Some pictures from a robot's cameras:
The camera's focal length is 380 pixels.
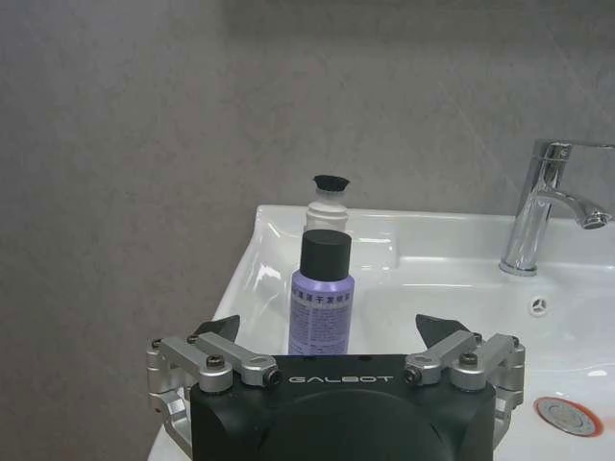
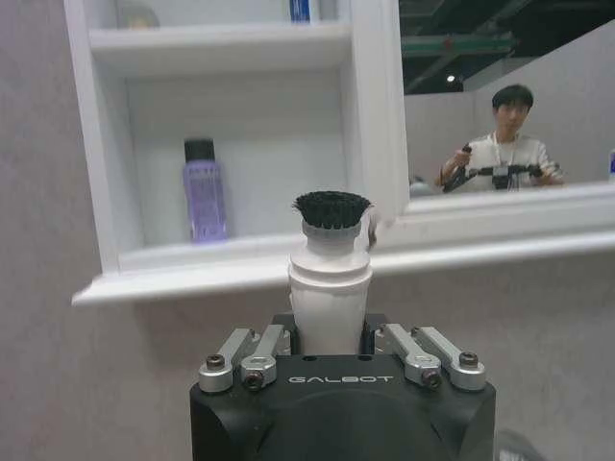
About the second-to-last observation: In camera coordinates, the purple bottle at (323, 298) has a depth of 24.9 centimetres.
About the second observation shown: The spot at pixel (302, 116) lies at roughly 48.2 centimetres from the camera.
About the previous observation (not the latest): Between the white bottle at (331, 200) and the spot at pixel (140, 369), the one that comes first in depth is the white bottle at (331, 200).
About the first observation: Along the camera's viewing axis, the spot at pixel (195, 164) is 53.7 centimetres out.
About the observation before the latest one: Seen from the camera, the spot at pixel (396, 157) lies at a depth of 54.7 centimetres.
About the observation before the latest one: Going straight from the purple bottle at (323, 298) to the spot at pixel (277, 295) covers 21.4 centimetres.
